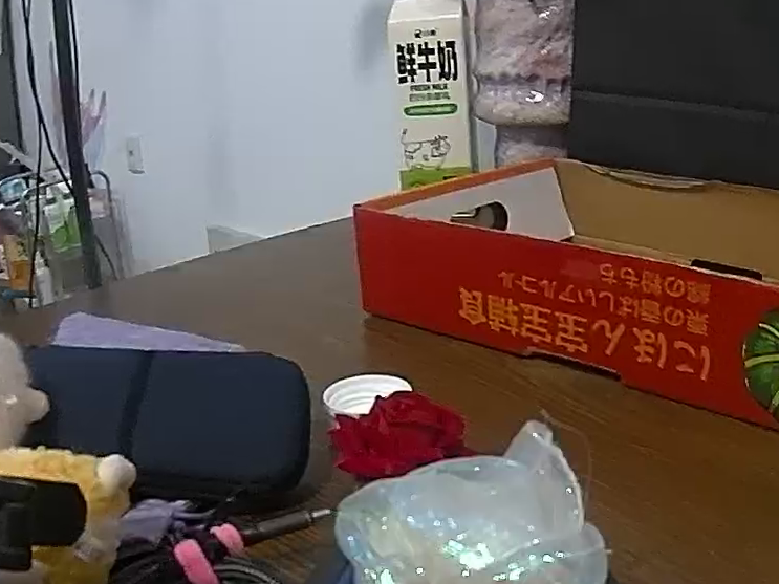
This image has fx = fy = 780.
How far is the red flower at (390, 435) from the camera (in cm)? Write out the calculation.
Real span ≈ 5.1 cm
Edges: (334, 450), (461, 418)
Span in pixels = √((461 - 334)² + (450 - 418)²) = 131 px
Depth = focal length × real span / span in pixels = 780 × 5.1 / 131 = 30.4 cm
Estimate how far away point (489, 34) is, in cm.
66.0
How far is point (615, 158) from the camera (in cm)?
62.6
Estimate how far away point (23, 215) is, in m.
1.673
